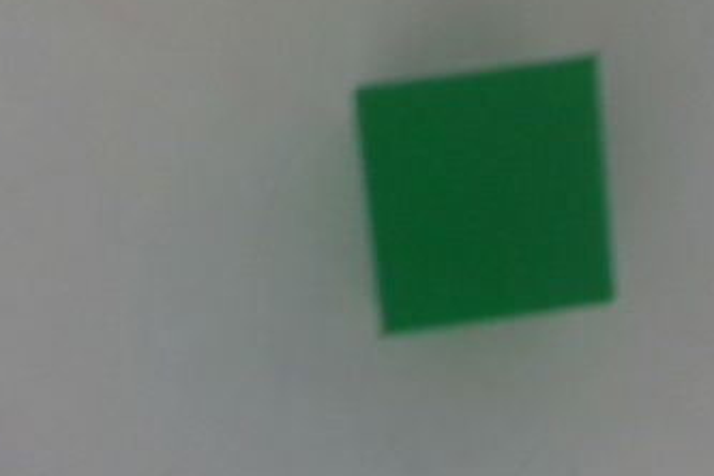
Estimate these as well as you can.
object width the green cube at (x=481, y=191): 0.05 m
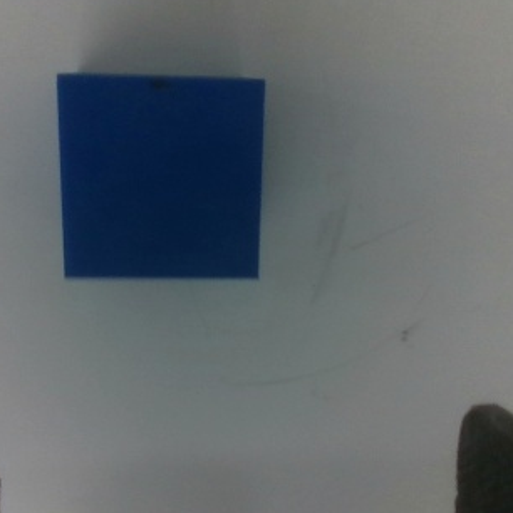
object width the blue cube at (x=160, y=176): 0.05 m
